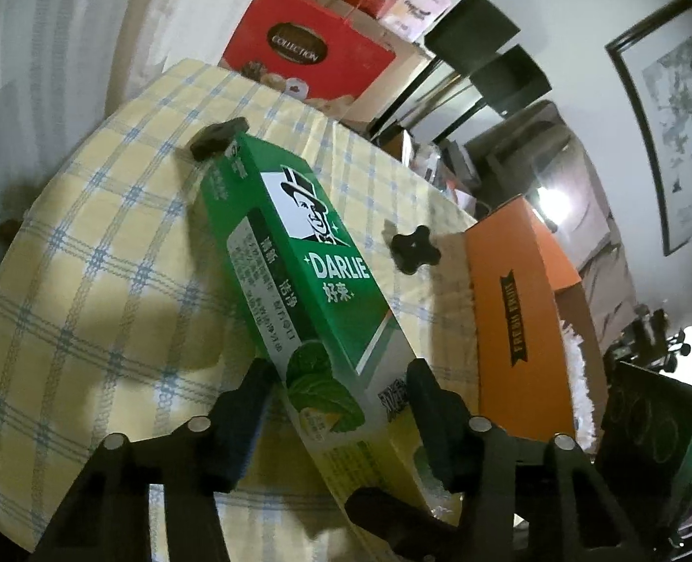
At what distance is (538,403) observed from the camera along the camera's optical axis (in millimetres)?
190

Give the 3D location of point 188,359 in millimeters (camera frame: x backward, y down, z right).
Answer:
(-128, 37, -75)

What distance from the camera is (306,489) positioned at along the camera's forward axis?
0.423 ft

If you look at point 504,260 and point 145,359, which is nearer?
point 145,359

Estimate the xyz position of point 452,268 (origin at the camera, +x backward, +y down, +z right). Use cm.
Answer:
(-30.7, -1.3, 11.2)

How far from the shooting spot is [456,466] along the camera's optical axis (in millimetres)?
65

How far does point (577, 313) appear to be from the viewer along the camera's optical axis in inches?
15.28

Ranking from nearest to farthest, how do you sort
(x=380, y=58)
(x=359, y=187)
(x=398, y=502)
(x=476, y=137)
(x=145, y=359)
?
(x=398, y=502) → (x=145, y=359) → (x=359, y=187) → (x=380, y=58) → (x=476, y=137)

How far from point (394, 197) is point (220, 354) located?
0.229 metres

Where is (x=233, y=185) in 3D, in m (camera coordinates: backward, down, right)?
(-0.136, -0.047, -0.055)

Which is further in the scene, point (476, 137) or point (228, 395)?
point (476, 137)

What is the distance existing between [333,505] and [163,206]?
0.193 m

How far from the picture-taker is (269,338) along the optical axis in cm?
11.9

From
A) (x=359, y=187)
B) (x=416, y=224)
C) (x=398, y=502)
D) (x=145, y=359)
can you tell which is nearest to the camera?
(x=398, y=502)

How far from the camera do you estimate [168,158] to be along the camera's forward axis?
0.538 feet

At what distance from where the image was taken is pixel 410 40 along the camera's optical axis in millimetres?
509

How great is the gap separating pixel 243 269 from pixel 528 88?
37.62 inches

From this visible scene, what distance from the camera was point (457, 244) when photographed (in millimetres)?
340

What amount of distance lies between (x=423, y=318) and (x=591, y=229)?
122.3 centimetres

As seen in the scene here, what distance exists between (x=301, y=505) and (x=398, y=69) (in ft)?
2.344

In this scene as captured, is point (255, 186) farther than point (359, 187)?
No

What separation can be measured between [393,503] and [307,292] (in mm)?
84

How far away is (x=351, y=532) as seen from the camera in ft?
0.420
